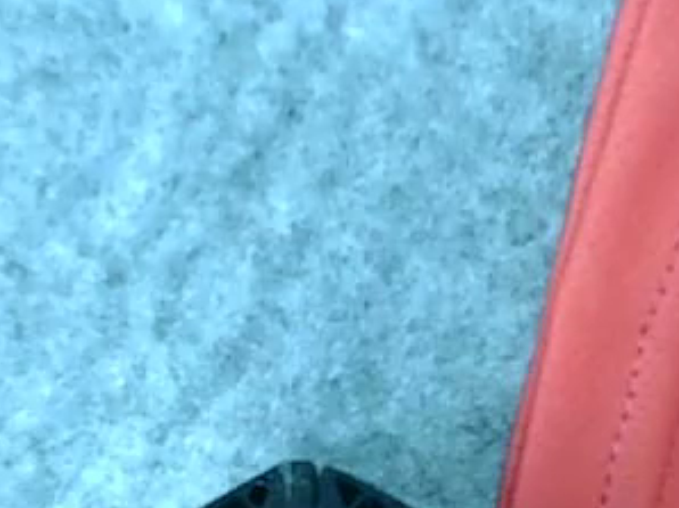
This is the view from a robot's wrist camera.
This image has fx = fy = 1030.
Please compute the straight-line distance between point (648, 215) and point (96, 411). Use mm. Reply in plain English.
The Euclidean distance from point (648, 215) to point (96, 411) measures 66 mm.
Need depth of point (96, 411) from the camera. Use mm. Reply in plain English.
In camera coordinates, point (96, 411) has a depth of 120 mm.
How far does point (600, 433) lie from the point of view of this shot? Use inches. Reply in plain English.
The camera is separated from point (600, 433) by 4.5 in.
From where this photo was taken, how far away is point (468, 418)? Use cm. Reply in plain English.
From the viewpoint of this photo, point (468, 418) is 11.9 cm away.
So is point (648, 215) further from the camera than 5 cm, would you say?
yes
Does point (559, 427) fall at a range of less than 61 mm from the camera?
no
